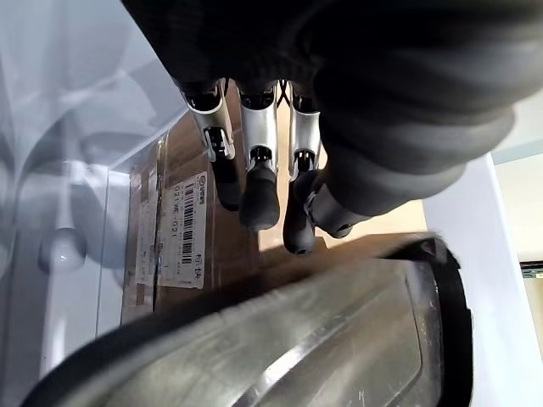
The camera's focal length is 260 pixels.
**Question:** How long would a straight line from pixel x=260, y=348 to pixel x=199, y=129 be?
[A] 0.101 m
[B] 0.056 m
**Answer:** [A] 0.101 m

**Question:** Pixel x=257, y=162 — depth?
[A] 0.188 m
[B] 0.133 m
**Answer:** [B] 0.133 m

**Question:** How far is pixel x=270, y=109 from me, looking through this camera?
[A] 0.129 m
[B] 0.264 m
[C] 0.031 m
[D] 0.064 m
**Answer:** [A] 0.129 m

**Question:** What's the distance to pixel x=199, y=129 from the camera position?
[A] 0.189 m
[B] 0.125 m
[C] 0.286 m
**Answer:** [B] 0.125 m

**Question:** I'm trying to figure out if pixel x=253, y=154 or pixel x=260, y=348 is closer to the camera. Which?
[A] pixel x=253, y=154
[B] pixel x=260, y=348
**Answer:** [B] pixel x=260, y=348

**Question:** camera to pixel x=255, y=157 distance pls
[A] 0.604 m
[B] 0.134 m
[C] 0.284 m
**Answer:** [B] 0.134 m

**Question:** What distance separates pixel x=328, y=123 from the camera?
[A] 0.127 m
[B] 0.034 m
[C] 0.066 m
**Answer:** [C] 0.066 m

